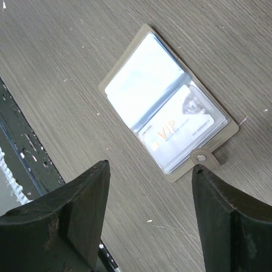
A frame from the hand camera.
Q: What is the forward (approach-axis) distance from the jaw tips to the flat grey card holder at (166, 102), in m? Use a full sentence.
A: Ignoring sideways offset, the flat grey card holder at (166, 102) is ahead of the fingertips along the gripper's pointing direction by 0.126m.
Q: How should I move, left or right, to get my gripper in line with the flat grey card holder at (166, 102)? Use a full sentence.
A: With the gripper as reference, the flat grey card holder at (166, 102) sits to the right.
